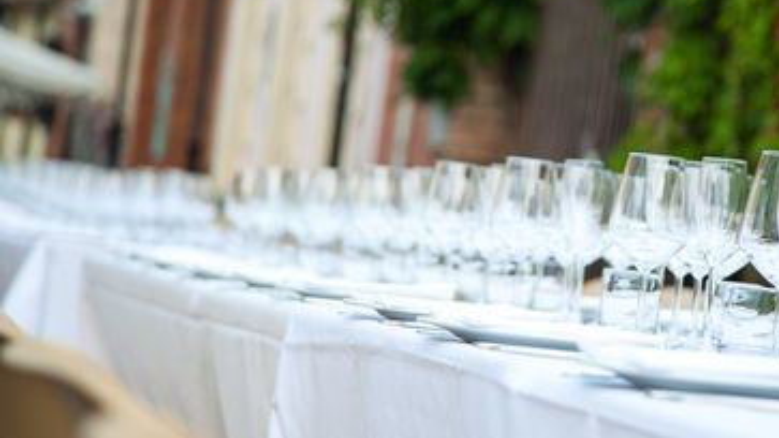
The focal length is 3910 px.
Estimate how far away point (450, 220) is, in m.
7.333
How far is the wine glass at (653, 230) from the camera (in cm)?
578.9
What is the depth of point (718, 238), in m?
5.653
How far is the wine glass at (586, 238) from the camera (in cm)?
649.7
